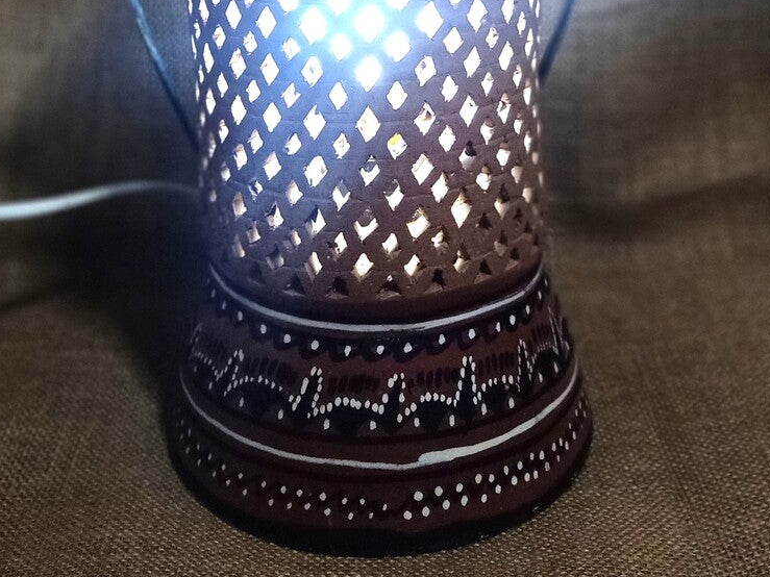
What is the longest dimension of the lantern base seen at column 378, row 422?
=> About 5.0 inches.
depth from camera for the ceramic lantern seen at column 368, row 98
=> About 23.0 inches.
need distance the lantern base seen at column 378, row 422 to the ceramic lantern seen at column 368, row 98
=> About 3.9 inches.
